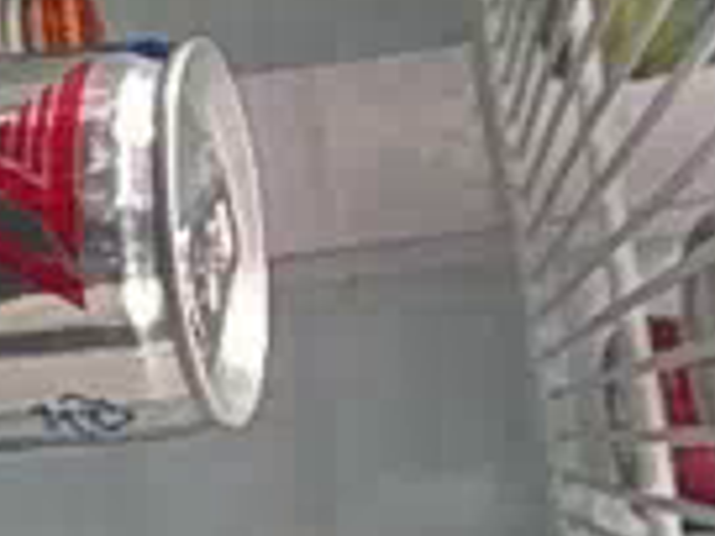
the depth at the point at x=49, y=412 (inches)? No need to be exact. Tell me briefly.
Looking through the camera, the point at x=49, y=412 is about 6 in away.
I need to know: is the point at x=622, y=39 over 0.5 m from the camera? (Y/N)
N
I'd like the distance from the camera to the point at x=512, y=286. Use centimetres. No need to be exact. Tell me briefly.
The point at x=512, y=286 lies at roughly 50 cm from the camera.
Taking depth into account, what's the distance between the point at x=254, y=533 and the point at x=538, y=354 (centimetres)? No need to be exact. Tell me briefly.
The estimated distance from the point at x=538, y=354 to the point at x=254, y=533 is 14 cm.
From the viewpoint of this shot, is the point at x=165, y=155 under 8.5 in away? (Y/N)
Y
